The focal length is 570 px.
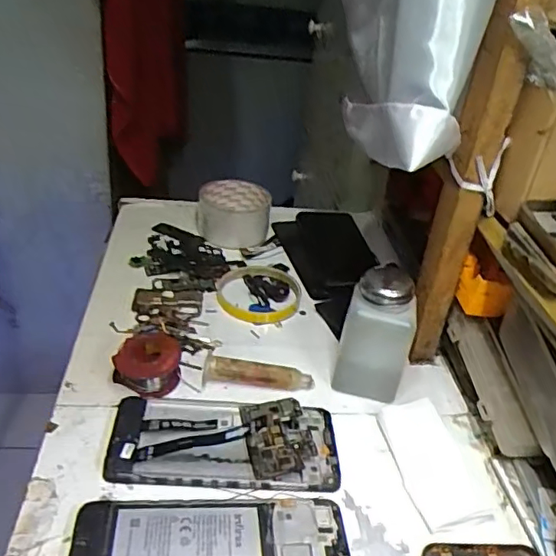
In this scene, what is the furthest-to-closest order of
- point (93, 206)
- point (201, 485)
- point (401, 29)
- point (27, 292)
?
point (27, 292)
point (93, 206)
point (201, 485)
point (401, 29)

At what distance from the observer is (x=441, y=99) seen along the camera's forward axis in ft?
1.089

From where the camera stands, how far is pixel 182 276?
0.594 meters

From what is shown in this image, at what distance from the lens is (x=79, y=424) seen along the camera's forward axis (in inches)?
16.24

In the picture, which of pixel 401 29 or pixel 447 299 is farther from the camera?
pixel 447 299

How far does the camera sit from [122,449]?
386mm

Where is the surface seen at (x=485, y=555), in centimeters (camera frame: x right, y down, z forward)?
(13.0, 17.3, 35.6)

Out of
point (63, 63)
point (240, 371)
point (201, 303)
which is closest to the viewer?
point (240, 371)

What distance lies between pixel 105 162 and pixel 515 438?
1.206m

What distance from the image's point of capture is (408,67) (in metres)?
0.332

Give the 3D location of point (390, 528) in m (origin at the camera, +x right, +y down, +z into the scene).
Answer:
(0.072, 0.161, 0.367)

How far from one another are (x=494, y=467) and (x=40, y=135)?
115.6 centimetres

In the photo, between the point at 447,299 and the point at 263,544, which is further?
the point at 447,299

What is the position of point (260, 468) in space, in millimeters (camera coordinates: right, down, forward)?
(-12, 129, 389)

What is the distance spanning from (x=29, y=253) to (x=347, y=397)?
1196mm

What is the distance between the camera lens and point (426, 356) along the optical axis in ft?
1.720

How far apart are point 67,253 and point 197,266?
3.036 ft

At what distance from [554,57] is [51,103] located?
3.478 ft

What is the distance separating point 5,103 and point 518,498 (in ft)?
4.066

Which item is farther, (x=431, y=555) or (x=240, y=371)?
(x=240, y=371)

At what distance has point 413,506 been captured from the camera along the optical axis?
38.2 centimetres

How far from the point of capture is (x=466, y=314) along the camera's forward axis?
0.490 meters

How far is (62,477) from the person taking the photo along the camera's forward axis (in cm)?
37.3
